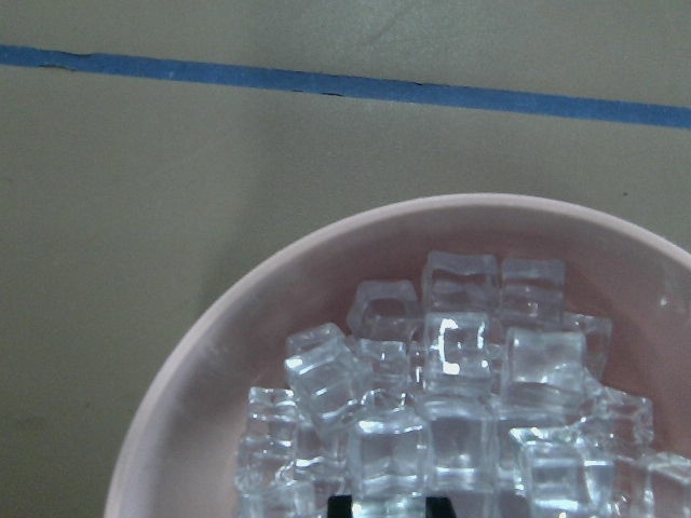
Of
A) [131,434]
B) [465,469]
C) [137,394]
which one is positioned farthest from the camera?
[137,394]

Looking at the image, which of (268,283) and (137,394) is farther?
(137,394)

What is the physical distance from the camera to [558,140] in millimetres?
235

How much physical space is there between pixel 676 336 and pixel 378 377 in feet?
0.318

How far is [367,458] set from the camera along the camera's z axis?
0.172 m

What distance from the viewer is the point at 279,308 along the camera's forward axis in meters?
0.164

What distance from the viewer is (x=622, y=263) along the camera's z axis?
0.149 metres

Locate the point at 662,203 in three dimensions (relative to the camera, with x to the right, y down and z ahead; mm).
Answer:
(147, -25, 233)

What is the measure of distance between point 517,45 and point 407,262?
0.134m

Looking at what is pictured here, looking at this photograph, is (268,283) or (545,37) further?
(545,37)

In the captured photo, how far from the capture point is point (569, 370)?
16.4cm

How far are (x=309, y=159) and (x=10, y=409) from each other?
18.2cm

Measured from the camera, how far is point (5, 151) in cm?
23.9

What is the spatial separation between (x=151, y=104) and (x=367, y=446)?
18.4 centimetres

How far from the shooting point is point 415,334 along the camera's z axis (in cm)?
17.7

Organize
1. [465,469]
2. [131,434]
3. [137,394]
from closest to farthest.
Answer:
1. [131,434]
2. [465,469]
3. [137,394]

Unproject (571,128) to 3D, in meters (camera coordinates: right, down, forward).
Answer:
(0.106, -0.061, 0.235)

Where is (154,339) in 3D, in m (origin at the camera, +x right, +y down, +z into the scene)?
(-0.089, 0.038, 0.233)

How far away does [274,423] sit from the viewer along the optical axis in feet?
0.592

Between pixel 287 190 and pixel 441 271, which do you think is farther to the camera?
pixel 287 190

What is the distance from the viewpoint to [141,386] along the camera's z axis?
0.232 metres

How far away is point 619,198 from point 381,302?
13.1 centimetres

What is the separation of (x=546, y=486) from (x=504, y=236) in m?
0.076
